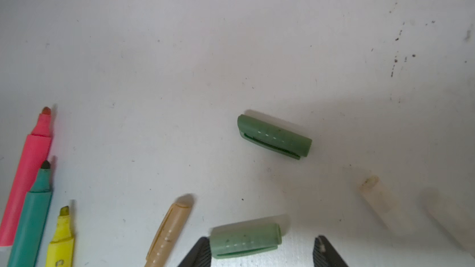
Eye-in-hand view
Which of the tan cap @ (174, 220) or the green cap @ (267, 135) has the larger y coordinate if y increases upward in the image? the green cap
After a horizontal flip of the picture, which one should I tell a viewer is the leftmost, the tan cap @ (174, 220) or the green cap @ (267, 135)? the green cap
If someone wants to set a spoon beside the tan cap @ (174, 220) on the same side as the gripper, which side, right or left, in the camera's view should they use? right
